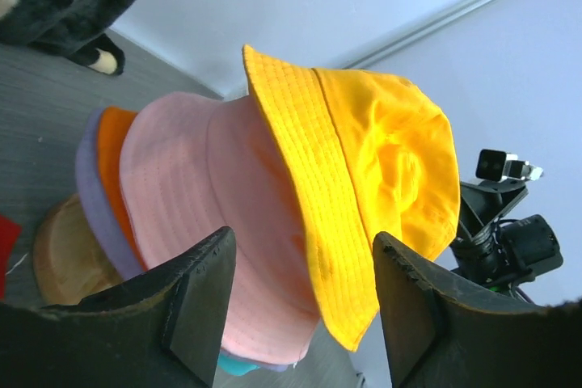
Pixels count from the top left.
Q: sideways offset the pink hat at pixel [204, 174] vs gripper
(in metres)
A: 0.062 metres left.
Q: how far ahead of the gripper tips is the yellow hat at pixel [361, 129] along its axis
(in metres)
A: 0.091 metres or so.
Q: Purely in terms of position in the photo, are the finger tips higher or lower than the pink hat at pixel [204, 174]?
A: In the photo, the finger tips appear lower than the pink hat at pixel [204, 174].
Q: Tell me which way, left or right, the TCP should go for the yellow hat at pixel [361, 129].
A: It's right for the yellow hat at pixel [361, 129].
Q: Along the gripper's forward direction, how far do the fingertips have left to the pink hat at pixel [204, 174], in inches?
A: 2.7 inches more.
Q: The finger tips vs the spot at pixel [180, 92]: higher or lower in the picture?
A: The finger tips are lower in the picture.
